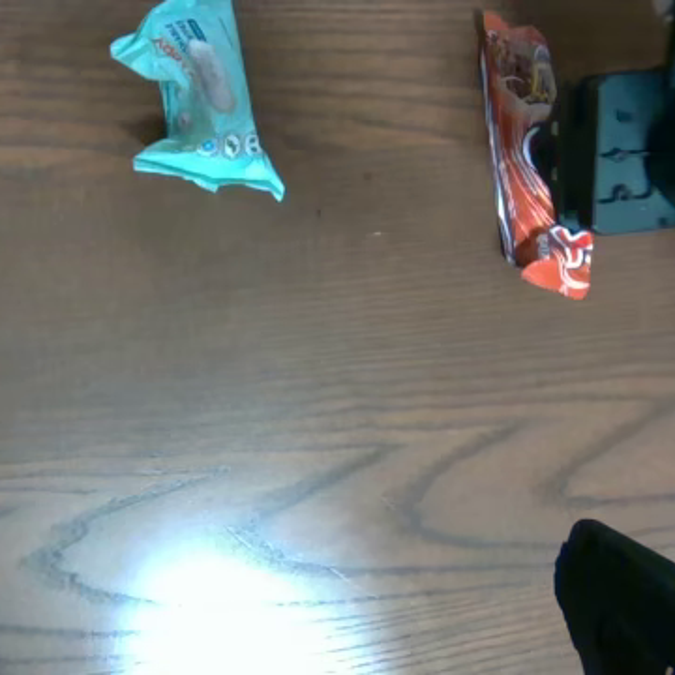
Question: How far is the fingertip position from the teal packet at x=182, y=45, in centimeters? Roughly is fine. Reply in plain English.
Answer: The teal packet at x=182, y=45 lies roughly 29 centimeters from the fingertips.

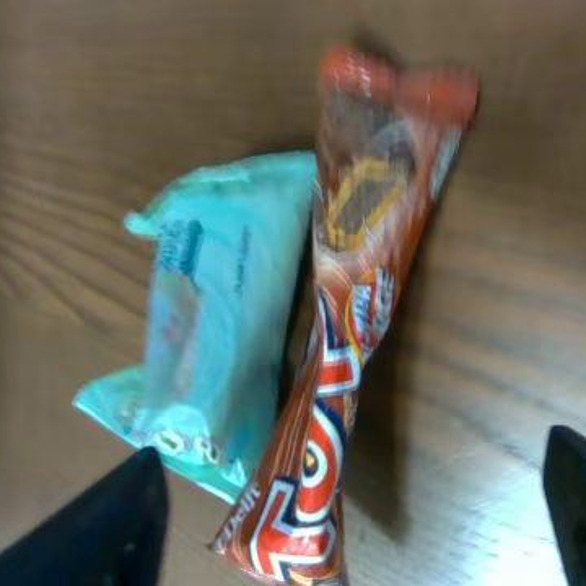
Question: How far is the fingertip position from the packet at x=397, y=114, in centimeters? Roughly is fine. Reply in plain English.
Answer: The packet at x=397, y=114 lies roughly 11 centimeters from the fingertips.

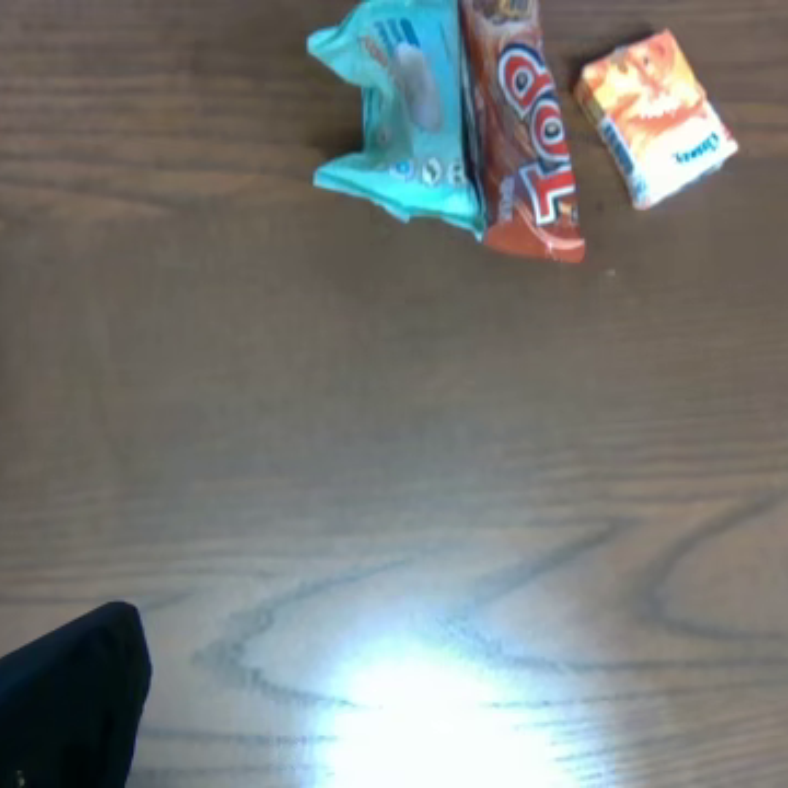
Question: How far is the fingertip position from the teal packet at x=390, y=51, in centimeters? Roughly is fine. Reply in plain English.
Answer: The teal packet at x=390, y=51 lies roughly 29 centimeters from the fingertips.

